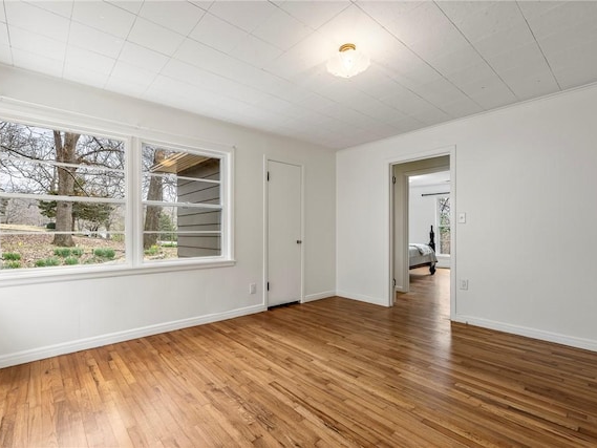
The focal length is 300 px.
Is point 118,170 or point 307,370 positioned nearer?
point 307,370

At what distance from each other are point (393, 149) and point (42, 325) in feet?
14.4

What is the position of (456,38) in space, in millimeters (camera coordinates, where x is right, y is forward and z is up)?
(1081, 2107, 1271)

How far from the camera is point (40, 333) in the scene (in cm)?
250

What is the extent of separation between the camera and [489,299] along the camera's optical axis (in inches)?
136

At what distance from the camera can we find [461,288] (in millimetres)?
3658

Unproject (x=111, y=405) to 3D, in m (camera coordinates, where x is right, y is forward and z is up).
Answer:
(-1.19, 1.89, -1.16)

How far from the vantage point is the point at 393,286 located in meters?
4.59

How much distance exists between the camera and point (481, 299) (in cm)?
352

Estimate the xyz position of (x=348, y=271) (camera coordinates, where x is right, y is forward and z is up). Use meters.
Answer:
(0.81, 4.91, -0.76)

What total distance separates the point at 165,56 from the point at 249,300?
2.86 m

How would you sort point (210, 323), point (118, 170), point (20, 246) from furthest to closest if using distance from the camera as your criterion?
point (210, 323)
point (118, 170)
point (20, 246)

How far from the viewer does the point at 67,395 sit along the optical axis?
6.54 ft

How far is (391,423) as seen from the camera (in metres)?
1.76

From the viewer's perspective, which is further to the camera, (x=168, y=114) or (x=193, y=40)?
(x=168, y=114)

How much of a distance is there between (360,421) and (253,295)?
7.95ft

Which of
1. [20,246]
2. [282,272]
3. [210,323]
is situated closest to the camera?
[20,246]

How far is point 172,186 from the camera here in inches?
133

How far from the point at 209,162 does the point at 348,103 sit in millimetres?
1788

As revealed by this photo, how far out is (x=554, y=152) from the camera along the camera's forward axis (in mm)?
3048

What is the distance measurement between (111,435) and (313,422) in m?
1.11

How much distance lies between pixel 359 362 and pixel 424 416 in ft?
2.48

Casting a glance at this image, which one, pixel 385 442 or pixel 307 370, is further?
pixel 307 370
